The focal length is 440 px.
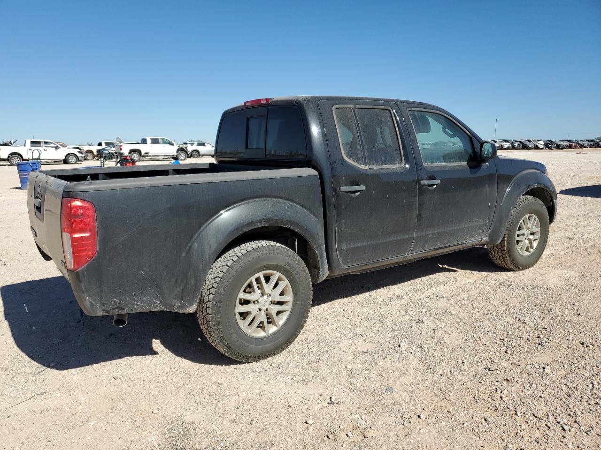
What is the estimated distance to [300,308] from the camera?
3.31 m

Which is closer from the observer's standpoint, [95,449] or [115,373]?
[95,449]

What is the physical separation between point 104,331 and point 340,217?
2225 millimetres

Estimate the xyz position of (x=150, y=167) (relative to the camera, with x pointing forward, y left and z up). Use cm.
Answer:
(459, 159, 61)

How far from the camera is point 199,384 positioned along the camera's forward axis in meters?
2.94

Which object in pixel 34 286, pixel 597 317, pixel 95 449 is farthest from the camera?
pixel 34 286

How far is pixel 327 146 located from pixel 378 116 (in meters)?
0.72

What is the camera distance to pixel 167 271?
2.81m

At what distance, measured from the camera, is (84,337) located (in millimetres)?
3600

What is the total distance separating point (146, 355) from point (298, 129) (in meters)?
2.16

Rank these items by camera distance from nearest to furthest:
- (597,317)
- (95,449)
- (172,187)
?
(95,449)
(172,187)
(597,317)

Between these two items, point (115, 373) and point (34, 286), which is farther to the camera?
point (34, 286)

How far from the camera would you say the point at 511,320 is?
12.4 ft

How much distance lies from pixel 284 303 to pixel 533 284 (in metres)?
2.93

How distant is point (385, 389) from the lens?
9.21 feet

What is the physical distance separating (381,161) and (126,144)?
33.3 m

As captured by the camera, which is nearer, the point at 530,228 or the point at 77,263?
the point at 77,263

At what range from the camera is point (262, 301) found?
314cm

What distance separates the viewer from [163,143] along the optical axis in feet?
114

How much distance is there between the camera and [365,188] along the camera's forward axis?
3.62m

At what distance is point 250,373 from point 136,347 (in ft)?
3.40

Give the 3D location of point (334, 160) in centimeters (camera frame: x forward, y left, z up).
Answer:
(348, -27, 52)

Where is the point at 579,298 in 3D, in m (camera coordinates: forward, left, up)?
(4.16, -2.67, -0.71)
